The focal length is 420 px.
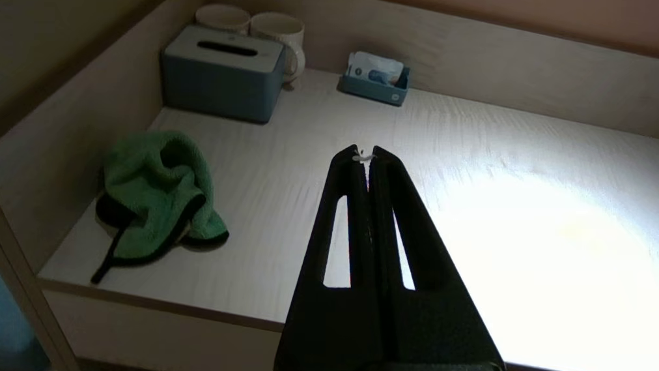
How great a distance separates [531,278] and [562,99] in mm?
440

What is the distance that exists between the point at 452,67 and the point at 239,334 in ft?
1.943

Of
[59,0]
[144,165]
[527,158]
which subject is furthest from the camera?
[527,158]

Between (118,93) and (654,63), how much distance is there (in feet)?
2.815

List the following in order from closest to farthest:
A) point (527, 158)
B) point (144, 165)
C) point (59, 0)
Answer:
1. point (59, 0)
2. point (144, 165)
3. point (527, 158)

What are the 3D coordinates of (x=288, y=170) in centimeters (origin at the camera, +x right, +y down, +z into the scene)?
(-5.5, -2.1, 57.5)

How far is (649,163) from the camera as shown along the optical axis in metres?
0.752

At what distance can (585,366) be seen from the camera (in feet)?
1.431

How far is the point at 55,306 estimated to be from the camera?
17.13 inches

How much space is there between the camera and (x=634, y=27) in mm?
712

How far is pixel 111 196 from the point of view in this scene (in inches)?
18.05

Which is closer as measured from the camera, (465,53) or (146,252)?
(146,252)

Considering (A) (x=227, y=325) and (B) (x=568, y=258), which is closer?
(A) (x=227, y=325)

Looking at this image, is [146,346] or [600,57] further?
[600,57]

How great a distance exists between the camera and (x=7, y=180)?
340 millimetres

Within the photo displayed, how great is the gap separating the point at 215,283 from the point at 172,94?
1.043 feet

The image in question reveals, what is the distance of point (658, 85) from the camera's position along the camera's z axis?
0.756 metres

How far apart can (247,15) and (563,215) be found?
589 mm

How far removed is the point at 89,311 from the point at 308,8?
0.564 m

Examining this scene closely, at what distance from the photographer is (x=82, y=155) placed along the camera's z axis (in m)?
0.446

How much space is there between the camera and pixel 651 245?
594 millimetres

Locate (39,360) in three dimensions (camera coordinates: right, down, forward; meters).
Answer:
(-0.404, 0.244, 0.584)

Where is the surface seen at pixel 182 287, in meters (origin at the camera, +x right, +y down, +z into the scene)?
(-0.147, 0.101, 0.422)
